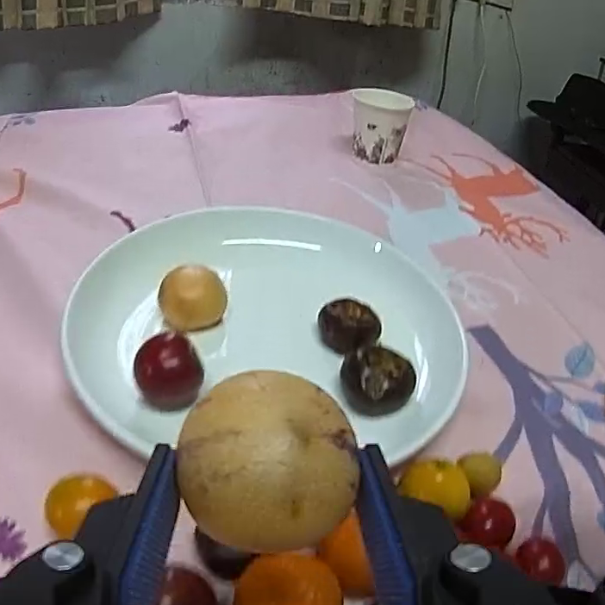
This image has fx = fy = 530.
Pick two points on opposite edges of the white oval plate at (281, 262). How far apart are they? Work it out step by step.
Actual size ≈ 25.6 cm
Edges: (61, 327), (464, 340)
Apparent size = sqrt((464 - 61)^2 + (340 - 327)^2) = 403 px
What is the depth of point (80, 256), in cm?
41.5
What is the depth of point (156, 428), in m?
0.285
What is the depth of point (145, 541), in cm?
8.4
